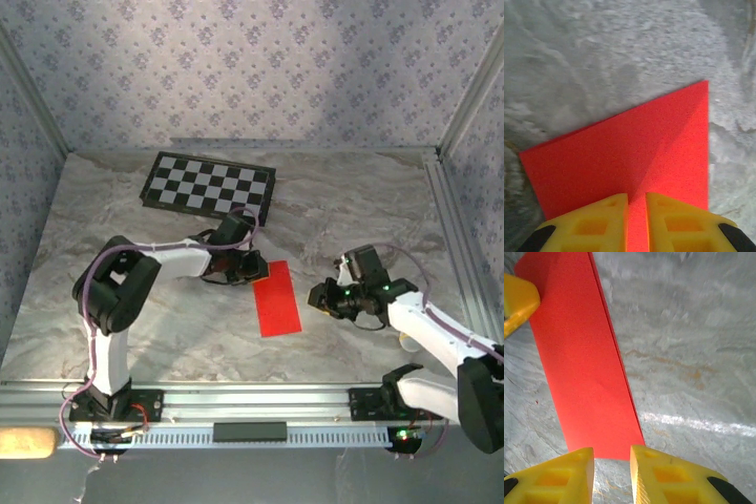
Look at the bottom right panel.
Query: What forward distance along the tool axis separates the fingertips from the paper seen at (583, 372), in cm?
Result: 9.3
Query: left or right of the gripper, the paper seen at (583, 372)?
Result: left
